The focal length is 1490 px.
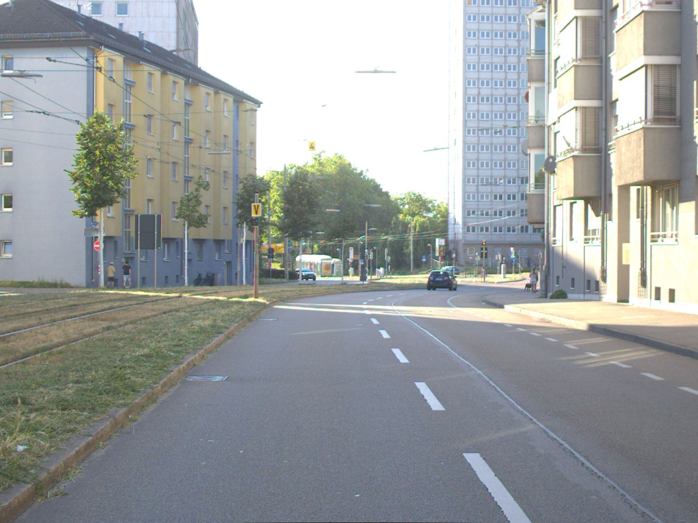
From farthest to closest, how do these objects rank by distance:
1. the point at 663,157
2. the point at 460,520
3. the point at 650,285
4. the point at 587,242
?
the point at 587,242, the point at 650,285, the point at 663,157, the point at 460,520

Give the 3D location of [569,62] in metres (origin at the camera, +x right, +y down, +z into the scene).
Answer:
(8.20, -7.39, 55.65)

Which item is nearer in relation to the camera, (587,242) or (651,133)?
(651,133)

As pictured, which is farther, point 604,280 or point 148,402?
point 604,280

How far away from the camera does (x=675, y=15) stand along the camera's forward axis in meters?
34.9

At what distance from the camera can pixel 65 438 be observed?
11.2 metres

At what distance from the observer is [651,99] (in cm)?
3587

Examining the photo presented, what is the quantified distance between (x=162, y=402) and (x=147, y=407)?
0.88 metres

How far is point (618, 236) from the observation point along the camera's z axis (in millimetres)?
44722

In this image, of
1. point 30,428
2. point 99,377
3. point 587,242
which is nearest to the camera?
point 30,428

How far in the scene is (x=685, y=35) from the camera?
34.9 m

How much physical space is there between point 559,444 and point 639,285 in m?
31.7

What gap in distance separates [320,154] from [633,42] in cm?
2011

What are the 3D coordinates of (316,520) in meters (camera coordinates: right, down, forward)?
(-0.18, 1.46, 8.50)

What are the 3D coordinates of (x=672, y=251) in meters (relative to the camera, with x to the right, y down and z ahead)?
(8.06, -0.26, 37.33)

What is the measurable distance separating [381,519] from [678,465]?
3154 mm

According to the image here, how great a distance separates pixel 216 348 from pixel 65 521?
43.2 ft

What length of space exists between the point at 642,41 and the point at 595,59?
8677mm

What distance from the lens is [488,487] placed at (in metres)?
9.61

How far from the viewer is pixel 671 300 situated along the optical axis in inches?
1489

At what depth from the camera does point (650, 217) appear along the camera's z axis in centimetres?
4016

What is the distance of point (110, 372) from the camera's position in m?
16.9

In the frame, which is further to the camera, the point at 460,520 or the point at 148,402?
the point at 148,402
